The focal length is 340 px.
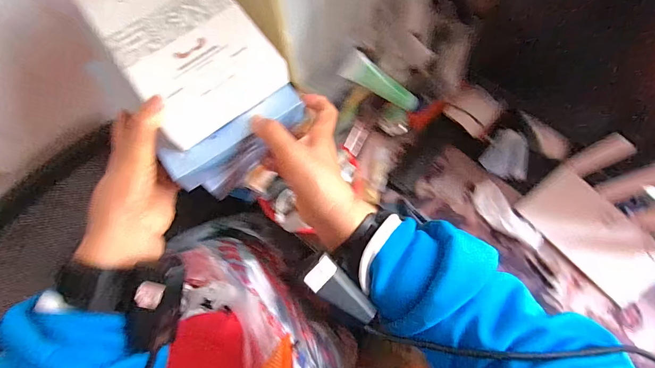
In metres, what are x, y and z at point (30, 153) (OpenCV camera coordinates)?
(-0.415, -0.043, 0.470)

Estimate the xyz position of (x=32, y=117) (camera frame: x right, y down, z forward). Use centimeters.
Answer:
(-39.7, -9.0, 45.2)

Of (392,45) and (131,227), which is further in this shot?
(392,45)

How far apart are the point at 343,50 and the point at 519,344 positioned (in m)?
0.43

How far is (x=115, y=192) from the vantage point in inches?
10.06

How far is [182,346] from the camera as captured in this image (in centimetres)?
46.0

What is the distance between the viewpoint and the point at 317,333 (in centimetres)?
66.4

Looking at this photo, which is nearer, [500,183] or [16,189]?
[16,189]

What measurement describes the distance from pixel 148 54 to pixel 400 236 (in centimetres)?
25.5

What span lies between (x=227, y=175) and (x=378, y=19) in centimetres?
36.9

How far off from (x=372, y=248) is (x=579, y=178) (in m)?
0.48

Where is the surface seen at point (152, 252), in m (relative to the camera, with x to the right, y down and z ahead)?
(-0.147, 0.058, 0.283)

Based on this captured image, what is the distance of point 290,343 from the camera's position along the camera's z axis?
1.530ft

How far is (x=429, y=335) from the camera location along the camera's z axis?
0.26m

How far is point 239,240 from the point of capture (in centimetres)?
67.1

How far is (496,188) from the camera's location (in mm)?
589

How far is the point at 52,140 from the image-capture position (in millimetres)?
479

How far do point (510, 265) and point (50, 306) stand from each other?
60.4 cm

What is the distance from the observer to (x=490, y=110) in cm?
59.9

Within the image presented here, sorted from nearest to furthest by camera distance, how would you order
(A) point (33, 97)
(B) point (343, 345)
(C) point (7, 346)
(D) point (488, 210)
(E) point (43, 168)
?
(C) point (7, 346), (A) point (33, 97), (E) point (43, 168), (D) point (488, 210), (B) point (343, 345)

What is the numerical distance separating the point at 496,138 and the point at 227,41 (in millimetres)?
519

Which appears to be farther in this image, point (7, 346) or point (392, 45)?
point (392, 45)

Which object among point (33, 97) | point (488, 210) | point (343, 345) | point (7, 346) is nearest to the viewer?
point (7, 346)
